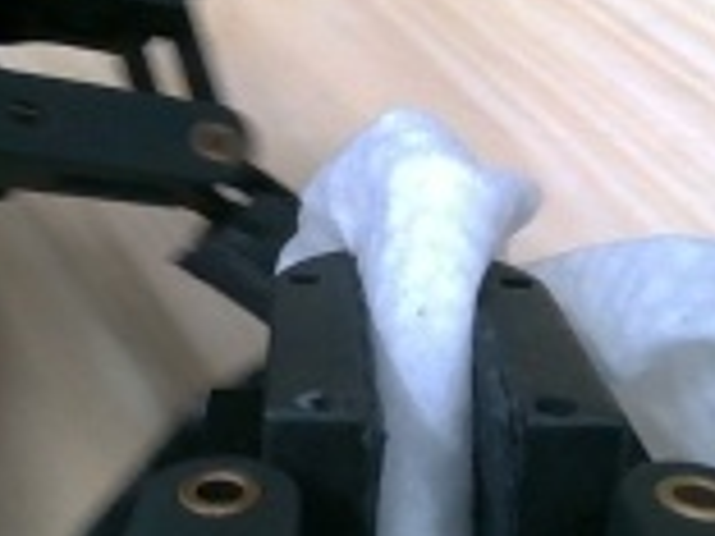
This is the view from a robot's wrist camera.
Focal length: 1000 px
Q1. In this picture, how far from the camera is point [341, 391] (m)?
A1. ~0.075m

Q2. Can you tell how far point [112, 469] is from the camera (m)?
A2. ~0.158m

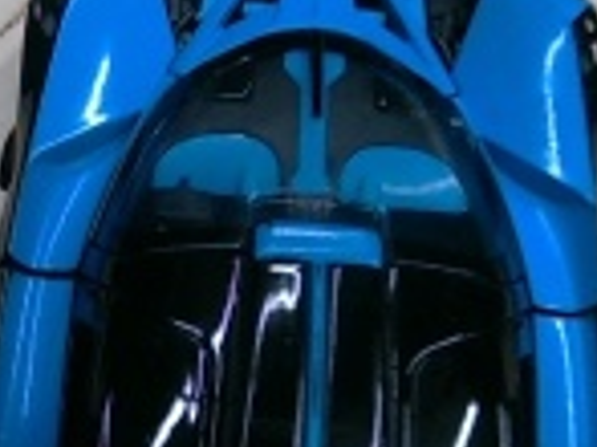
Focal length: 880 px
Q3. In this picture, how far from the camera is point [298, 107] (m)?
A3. ~0.089m

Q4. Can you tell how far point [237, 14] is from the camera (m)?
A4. ~0.092m

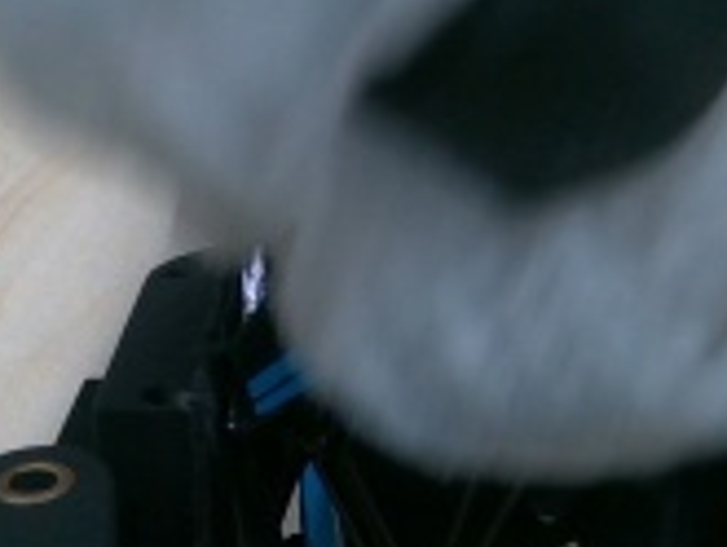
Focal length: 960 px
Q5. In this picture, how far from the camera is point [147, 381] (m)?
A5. ~0.076m

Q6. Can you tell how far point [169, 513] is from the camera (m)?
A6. ~0.074m

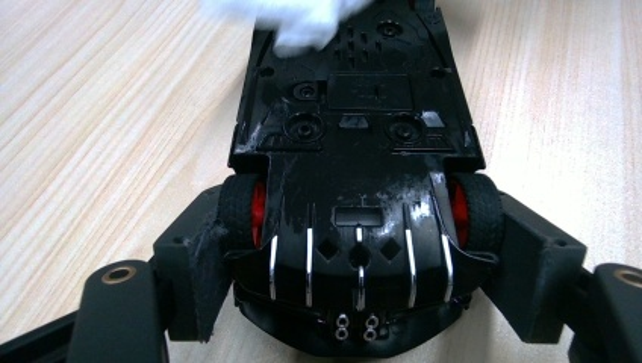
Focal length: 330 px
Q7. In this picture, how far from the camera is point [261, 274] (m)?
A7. ~0.069m

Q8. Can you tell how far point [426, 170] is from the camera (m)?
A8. ~0.075m

